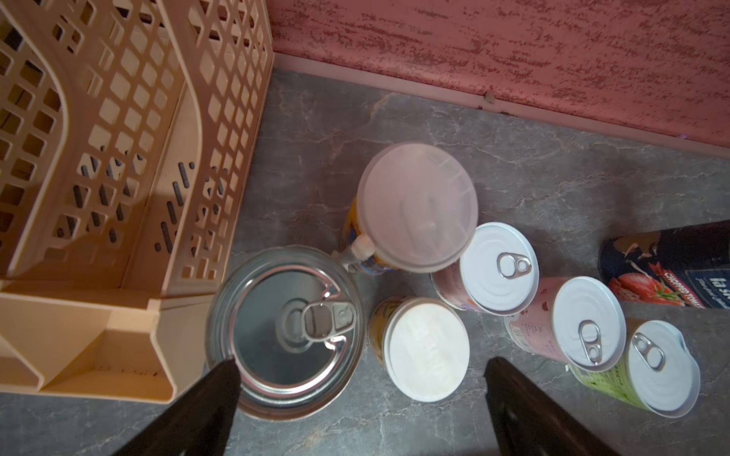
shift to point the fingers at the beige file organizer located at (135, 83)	left 18.3 centimetres, up 9.2 centimetres
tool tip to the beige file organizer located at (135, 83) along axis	17.1 centimetres
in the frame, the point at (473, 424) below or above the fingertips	below
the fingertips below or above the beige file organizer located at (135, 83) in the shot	below
